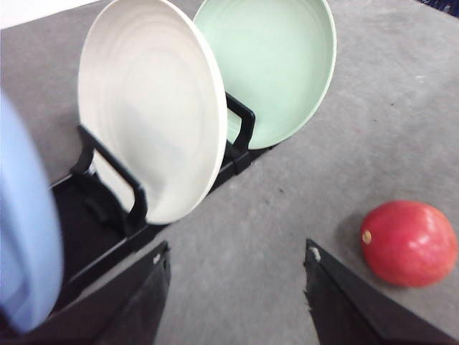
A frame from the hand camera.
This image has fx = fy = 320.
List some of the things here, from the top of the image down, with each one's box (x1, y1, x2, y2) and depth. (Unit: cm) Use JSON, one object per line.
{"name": "green plate", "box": [194, 0, 336, 149], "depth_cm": 39.7}
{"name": "white plate", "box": [78, 0, 227, 224], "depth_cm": 32.8}
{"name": "black dish rack", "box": [0, 93, 271, 344], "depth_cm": 32.4}
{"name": "red apple", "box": [361, 201, 458, 287], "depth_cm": 28.3}

